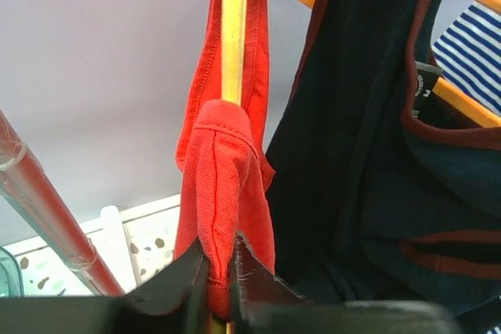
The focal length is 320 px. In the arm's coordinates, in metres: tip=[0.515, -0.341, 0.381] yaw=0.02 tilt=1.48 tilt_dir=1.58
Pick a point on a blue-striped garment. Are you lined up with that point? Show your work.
Blue-striped garment: at (466, 50)
Where the gripper would land if lowered vertically: (223, 236)
Offset right in the picture ~ 0.277 m
Offset up in the picture ~ 0.275 m
Picture right, in the arm's axes = (cos(yaw), sin(yaw)) = (cos(0.02), sin(0.02)) = (1.000, 0.020)
Picture up, in the arm's axes = (-sin(yaw), cos(yaw)) = (-0.020, 1.000)
Move = offset right * picture right + offset up * picture up = 0.277 * (1.000, 0.020) + 0.275 * (-0.020, 1.000) = (0.272, 0.281) m
Target = tip + move = (0.515, -0.341) + (0.272, 0.281) = (0.787, -0.060) m
Distance to move = sqrt(0.272**2 + 0.281**2) = 0.391 m
Lined up (within 0.02 m)? 0.391 >= 0.02, so no
